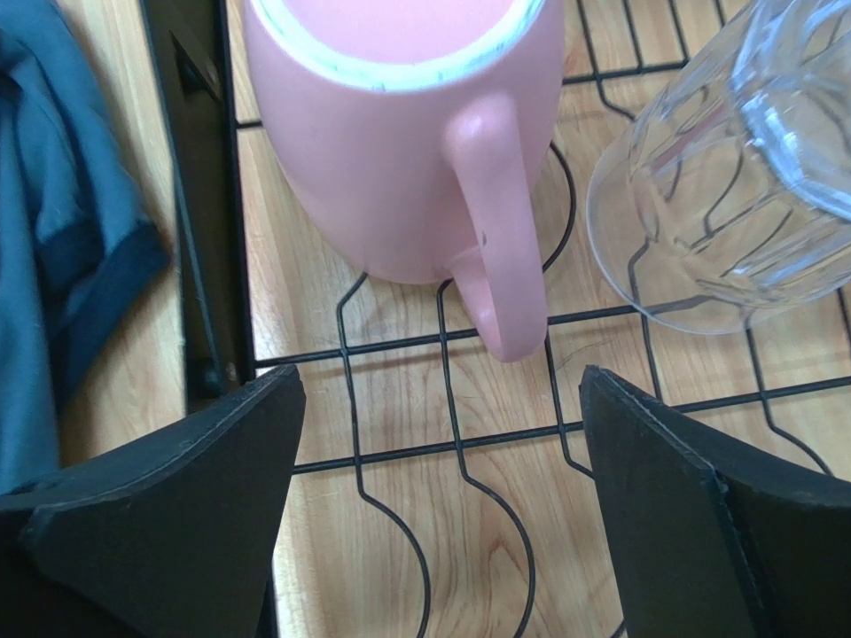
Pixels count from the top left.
- If the screen darkens row by row starting at the top, which of the pink mug or the handle goes dark first?
- The pink mug
- Which of the pink mug or the handle has the larger y coordinate if y increases downward in the image?
- The handle
